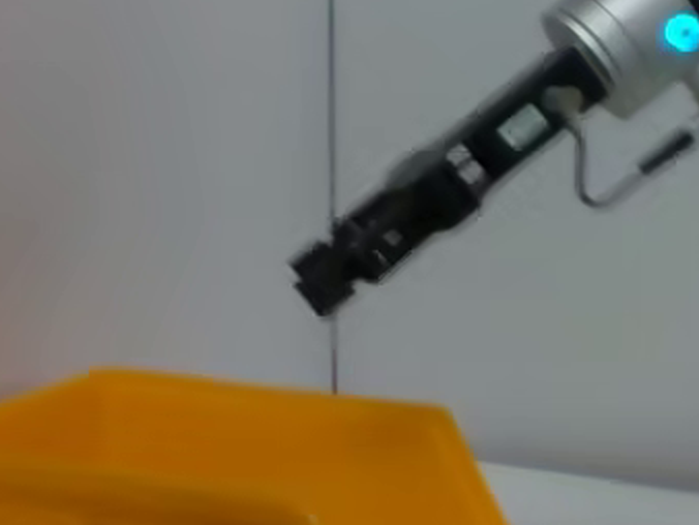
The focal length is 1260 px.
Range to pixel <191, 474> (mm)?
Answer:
Along the camera's viewing axis, pixel <191, 474> is 598 mm out.
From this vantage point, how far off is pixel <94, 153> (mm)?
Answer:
Pixel <94, 153> appears at a camera distance of 673 mm.
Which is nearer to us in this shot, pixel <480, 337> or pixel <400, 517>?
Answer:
In the depth comparison of pixel <480, 337> and pixel <400, 517>, the closer one is pixel <400, 517>.
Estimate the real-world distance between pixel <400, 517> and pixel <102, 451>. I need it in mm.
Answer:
A straight line from pixel <400, 517> to pixel <102, 451> would be 157 mm long.
